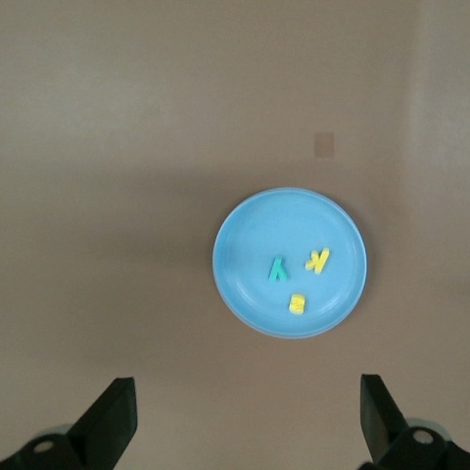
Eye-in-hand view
Do the fingers need to come up or go down in the wrist cam's view to aim at the blue plate located at <283, 224>? up
How far to go forward till I'm level with the blue plate located at <283, 224>? Report lengths in millimetres. approximately 335 millimeters
For the blue plate located at <283, 224>, what's the left/right correction for the gripper? Report lengths in millimetres. right by 22 millimeters
